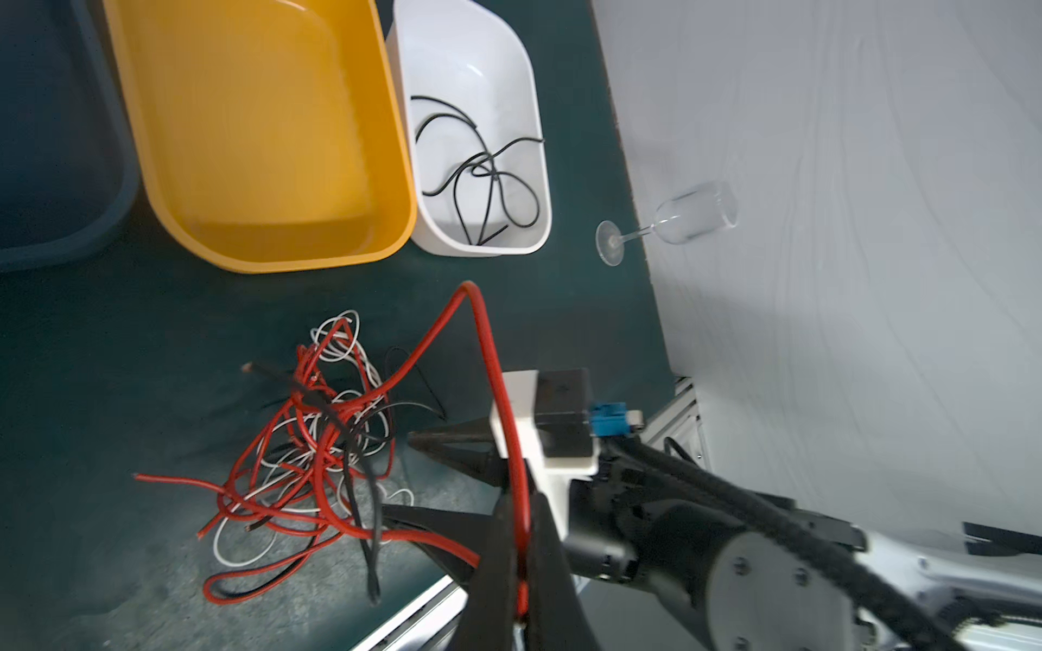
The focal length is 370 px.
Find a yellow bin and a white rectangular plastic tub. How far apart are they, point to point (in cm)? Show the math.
Yellow bin: at (258, 91), depth ≈ 29.3 cm
White rectangular plastic tub: at (457, 55), depth ≈ 41.0 cm
Difference across the image ≈ 17.7 cm
Depth difference = 41.0 - 29.3 = 11.7 cm
Distance = √(difference across the image² + depth difference²) = √(17.7² + 11.7²) = 21.2 cm
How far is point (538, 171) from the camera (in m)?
0.416
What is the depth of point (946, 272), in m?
0.432
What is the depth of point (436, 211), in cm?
38.6
